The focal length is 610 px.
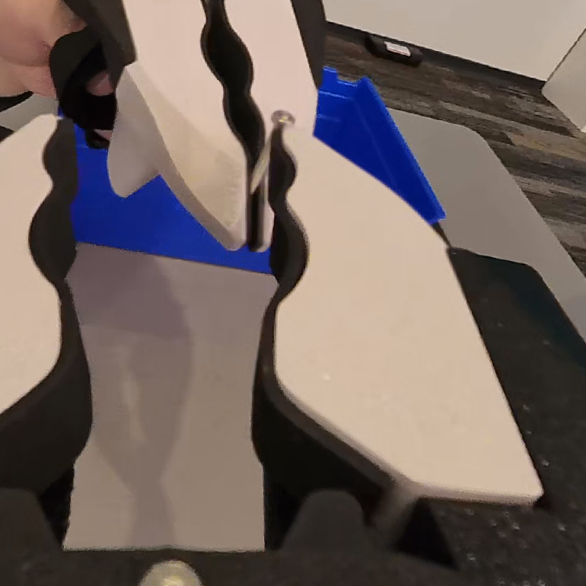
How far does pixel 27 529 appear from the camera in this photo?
5.8cm

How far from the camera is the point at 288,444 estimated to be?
7.7 cm

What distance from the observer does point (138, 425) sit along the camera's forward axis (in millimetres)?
384

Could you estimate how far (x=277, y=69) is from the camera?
178 millimetres

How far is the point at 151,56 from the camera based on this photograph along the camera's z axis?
0.505 feet

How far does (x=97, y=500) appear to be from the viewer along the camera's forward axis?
347mm

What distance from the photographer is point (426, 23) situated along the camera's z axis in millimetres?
3140

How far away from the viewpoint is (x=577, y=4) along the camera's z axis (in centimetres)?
323.7

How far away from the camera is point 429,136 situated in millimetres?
824
